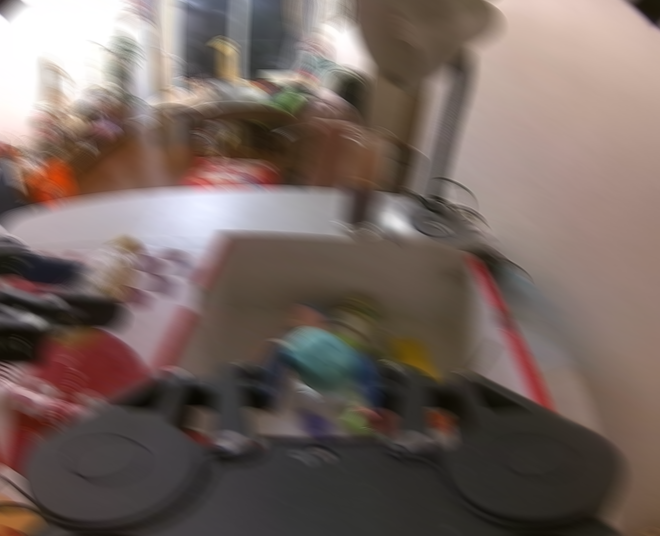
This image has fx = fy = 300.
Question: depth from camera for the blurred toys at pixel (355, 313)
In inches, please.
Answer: About 12.7 inches.

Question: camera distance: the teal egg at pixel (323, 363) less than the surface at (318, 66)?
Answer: Yes.

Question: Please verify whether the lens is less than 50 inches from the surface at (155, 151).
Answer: No.

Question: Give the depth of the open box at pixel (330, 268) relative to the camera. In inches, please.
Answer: About 13.2 inches.

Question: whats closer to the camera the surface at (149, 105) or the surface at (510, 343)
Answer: The surface at (510, 343).

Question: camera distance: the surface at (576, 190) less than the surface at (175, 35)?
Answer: Yes.

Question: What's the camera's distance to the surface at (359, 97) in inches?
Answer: About 67.6 inches.

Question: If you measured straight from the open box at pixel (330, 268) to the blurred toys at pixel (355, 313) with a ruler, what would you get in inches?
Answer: About 2.2 inches.

